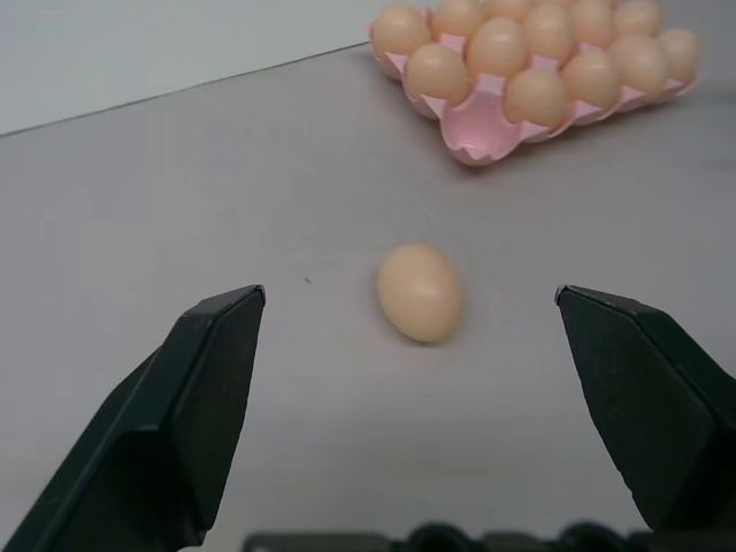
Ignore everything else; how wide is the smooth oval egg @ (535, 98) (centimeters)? 3.8cm
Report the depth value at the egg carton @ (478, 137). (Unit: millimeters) 288mm
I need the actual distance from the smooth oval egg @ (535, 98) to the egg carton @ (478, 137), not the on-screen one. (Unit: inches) 1.6in
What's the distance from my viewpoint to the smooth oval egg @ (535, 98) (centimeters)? 26.9cm
